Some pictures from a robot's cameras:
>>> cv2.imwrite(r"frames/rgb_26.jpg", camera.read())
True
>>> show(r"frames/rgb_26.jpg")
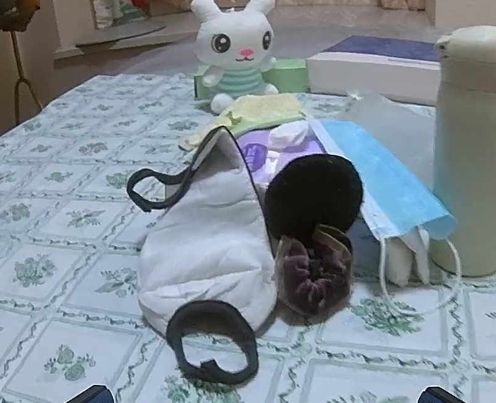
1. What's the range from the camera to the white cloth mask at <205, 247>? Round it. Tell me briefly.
Depth: 31 cm.
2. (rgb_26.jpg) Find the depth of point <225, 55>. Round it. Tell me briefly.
66 cm.
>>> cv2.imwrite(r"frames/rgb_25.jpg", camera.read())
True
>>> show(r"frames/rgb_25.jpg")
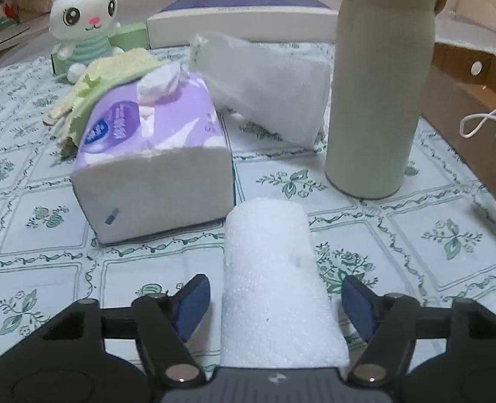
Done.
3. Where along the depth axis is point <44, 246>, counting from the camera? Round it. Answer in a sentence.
Point <44, 246> sits about 20 cm away.
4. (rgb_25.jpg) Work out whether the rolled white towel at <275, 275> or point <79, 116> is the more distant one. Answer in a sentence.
Point <79, 116> is farther.
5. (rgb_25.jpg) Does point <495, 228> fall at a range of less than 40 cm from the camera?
Yes
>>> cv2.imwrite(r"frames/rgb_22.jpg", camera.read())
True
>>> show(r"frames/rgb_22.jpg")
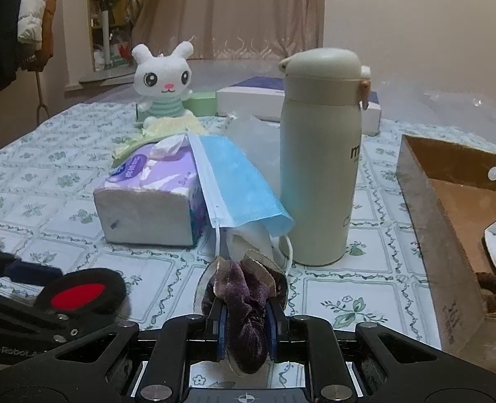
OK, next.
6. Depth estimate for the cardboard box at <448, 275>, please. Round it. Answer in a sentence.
Its depth is about 20 cm.
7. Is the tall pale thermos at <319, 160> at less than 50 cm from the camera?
Yes
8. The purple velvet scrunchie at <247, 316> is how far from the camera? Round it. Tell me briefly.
Approximately 12 cm.
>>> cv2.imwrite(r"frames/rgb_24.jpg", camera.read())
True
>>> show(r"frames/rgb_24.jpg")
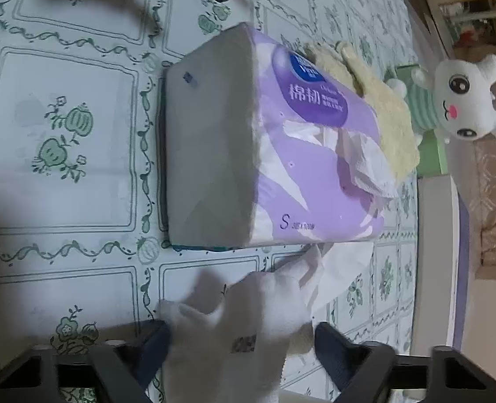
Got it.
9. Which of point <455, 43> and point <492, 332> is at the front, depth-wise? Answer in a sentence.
Point <492, 332> is nearer the lens.
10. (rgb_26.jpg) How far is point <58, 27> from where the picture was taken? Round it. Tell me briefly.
About 174 cm from the camera.
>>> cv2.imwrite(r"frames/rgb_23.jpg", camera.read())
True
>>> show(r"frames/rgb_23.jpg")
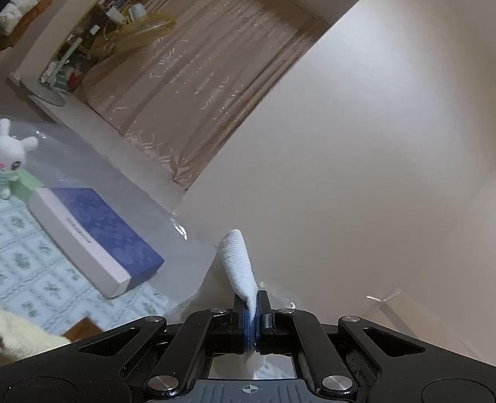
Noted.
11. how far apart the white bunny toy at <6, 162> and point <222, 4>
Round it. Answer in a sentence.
The distance is about 214 cm.
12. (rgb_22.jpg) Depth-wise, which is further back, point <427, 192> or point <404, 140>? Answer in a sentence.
Point <404, 140> is deeper.
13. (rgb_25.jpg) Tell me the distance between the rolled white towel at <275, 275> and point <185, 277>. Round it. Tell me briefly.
Best guess: 7 cm.
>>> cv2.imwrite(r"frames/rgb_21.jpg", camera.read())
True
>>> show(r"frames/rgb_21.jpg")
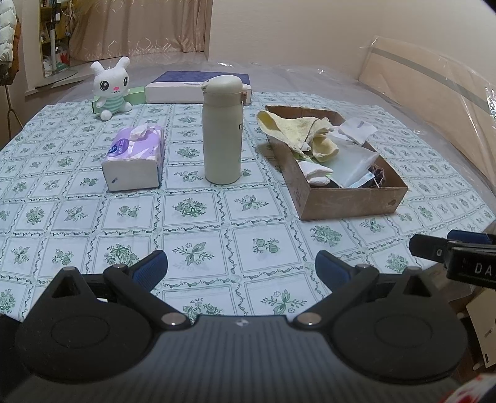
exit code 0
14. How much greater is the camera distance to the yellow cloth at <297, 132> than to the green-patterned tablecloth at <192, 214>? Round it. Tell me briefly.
Roughly 11 cm farther from the camera.
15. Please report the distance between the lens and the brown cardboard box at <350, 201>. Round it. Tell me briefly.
Roughly 34 cm from the viewpoint.
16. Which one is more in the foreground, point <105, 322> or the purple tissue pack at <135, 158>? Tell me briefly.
Point <105, 322>, by the look of it.
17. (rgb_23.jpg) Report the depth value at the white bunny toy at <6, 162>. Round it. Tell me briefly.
Roughly 52 cm.
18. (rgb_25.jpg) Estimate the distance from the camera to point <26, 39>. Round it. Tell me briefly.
Around 104 cm.
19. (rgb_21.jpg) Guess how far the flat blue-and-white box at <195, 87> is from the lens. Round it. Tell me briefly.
About 66 cm from the camera.
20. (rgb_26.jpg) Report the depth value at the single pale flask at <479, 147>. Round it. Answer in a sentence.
The depth is 29 cm.
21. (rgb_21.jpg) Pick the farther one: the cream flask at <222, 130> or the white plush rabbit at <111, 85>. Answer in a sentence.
I think the white plush rabbit.
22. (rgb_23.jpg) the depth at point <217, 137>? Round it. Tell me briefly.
208 cm.
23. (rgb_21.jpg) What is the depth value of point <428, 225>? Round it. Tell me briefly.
Depth: 38 cm.
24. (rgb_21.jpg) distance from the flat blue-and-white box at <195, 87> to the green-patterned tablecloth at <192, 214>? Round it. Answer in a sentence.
They're about 50 cm apart.
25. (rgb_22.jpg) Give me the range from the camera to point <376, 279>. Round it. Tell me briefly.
About 25 cm from the camera.
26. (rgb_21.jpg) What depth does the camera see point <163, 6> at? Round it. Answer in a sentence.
That's 146 cm.
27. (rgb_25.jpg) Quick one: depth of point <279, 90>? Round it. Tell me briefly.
About 25 cm.
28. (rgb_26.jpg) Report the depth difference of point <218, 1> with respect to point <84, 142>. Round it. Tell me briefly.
Around 159 cm deeper.
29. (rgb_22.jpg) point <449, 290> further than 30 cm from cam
No
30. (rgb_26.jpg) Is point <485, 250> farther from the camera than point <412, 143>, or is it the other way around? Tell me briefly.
Point <412, 143>, by depth.
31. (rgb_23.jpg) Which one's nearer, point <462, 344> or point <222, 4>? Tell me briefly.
Point <462, 344>, it seems.
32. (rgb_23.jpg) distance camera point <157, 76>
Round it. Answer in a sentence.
The depth is 207 cm.
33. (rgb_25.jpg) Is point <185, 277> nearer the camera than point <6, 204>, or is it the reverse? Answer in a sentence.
That's point <185, 277>.
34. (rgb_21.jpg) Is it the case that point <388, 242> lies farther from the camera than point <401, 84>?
No
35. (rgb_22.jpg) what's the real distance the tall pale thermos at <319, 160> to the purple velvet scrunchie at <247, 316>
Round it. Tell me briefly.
Roughly 14 cm.
